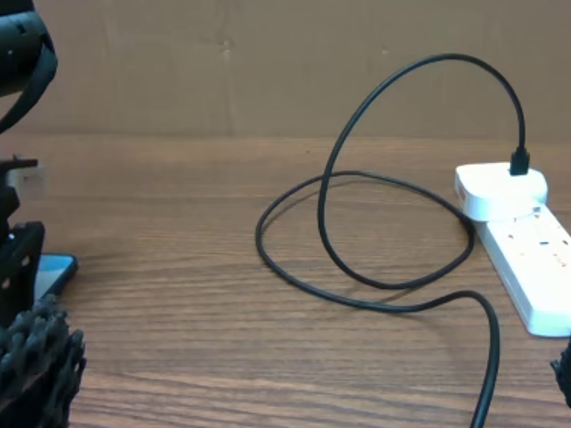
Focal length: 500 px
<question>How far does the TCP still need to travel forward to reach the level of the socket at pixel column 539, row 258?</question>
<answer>~23 centimetres</answer>
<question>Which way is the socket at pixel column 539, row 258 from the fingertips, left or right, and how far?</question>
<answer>Right by 15 centimetres</answer>
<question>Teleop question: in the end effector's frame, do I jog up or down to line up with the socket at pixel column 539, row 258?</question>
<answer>Down</answer>
